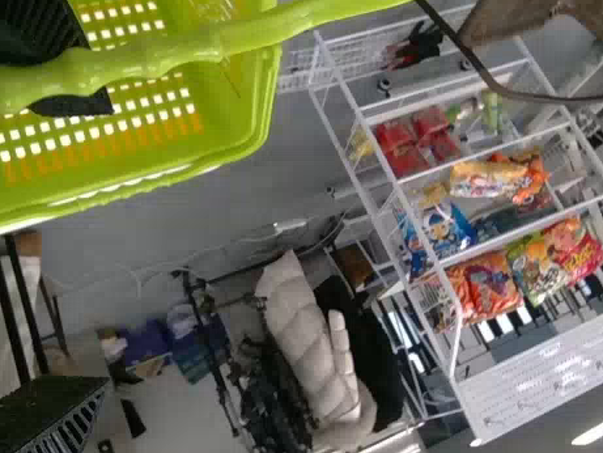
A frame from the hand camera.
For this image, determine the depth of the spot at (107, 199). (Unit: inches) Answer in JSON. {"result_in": 17.3}
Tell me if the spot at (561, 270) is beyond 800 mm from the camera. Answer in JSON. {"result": true}
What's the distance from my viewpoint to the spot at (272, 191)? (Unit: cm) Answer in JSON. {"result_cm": 295.4}
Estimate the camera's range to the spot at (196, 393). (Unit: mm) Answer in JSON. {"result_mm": 4736}
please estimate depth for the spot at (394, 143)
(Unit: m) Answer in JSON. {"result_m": 1.760}
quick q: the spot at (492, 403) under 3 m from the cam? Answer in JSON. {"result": true}
